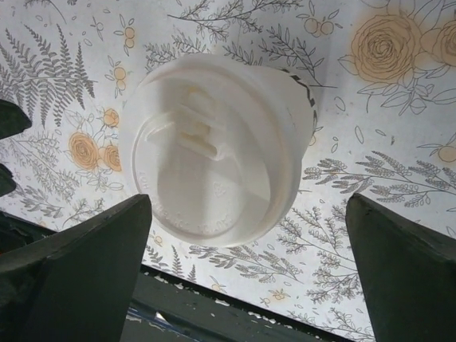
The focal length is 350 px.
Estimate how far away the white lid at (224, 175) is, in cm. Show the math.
True size ~ 8.2 cm
Edges: (145, 80), (268, 229)
Size in the image = sqrt((268 - 145)**2 + (229 - 80)**2) = 193 px
Distance from the camera = focal length * true size / size in the image = 350 * 8.2 / 193 = 14.9 cm
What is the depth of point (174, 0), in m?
0.257
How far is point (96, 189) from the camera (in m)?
0.357
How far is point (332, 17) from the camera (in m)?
0.219
